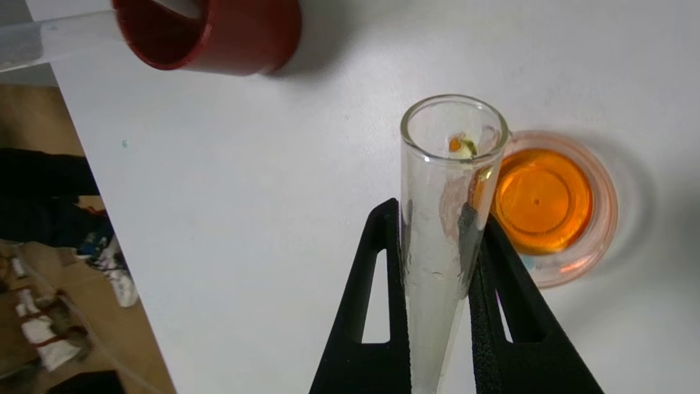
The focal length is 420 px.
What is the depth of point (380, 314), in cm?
32.4
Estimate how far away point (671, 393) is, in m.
0.261
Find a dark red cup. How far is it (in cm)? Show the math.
Position in the image: (238, 42)
Edges: (124, 37), (299, 37)
Apparent size = 299 − 124 = 175 px
True size ≈ 10.8 cm
Depth = focal length × true size ÷ apparent size = 420 × 10.8 ÷ 175 = 25.9 cm
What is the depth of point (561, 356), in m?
0.078
